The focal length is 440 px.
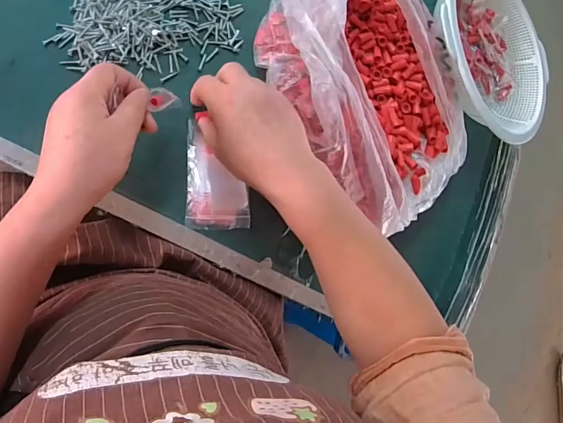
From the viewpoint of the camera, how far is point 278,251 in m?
0.481

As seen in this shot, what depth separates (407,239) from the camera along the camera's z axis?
0.612 metres

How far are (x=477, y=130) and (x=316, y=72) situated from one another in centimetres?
38.2

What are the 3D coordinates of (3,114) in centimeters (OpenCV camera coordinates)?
(-25.0, -9.4, 33.4)

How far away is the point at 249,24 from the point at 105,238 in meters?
0.275

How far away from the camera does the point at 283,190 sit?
34.4 cm

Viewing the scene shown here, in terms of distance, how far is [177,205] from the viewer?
0.425 m

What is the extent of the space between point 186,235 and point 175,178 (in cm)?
5.8

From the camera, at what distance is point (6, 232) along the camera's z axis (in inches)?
9.38

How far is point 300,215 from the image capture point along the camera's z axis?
351 mm

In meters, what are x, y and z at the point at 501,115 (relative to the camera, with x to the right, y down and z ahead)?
(0.389, -0.153, 0.663)

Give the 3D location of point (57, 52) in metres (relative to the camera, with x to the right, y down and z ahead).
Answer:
(-0.203, -0.155, 0.353)

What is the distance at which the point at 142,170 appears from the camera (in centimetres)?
40.2

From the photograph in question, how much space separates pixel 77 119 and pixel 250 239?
9.70 inches

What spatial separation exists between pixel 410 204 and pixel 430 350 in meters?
0.218

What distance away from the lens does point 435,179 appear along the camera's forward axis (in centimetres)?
52.2

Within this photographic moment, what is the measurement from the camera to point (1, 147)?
1.103 ft
